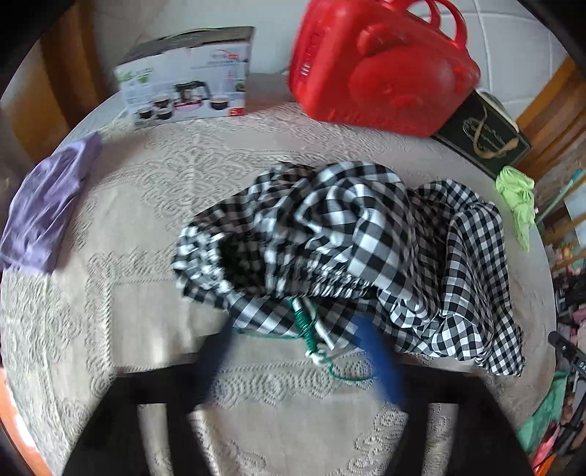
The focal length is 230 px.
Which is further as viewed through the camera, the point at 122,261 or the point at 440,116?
the point at 440,116

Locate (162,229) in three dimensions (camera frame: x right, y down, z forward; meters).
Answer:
(-0.148, -0.025, 0.220)

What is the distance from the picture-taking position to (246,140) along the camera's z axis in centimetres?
28.3

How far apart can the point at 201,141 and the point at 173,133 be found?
0.176 ft

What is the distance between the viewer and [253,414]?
0.529 ft

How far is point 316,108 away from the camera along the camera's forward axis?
0.29m

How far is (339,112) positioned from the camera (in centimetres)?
29.5

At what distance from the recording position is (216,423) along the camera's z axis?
0.496 ft

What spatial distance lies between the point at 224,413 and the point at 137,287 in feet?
0.50

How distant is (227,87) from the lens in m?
0.25

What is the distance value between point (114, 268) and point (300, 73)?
0.37m

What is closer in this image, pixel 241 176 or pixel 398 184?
pixel 398 184

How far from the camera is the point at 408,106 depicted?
0.28 m

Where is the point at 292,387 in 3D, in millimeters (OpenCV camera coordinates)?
(-3, 120, 174)

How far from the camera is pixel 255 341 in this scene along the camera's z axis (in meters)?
0.19

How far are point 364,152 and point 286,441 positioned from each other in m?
0.39

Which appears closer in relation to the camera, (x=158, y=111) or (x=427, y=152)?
(x=158, y=111)

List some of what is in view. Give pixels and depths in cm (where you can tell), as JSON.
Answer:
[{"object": "purple cloth", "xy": [48, 205]}, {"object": "black-and-white checked garment", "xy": [352, 234]}, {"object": "red bear-shaped case", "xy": [381, 62]}, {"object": "lace tablecloth", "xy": [128, 293]}, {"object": "green drawstring", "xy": [311, 333]}, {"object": "printed box", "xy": [187, 81], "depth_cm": 21.6}]
